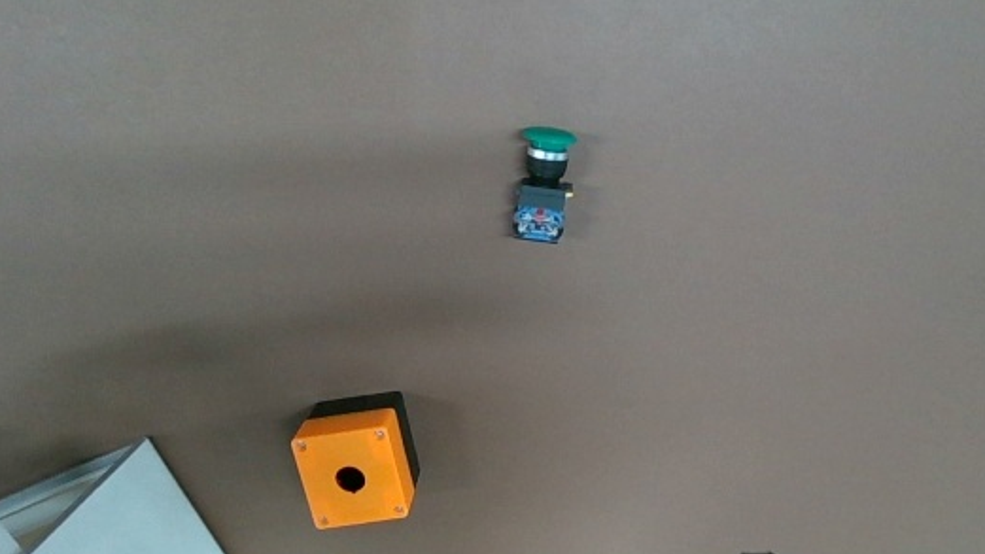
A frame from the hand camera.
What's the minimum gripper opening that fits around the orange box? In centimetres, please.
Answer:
Something like 8.7 cm.
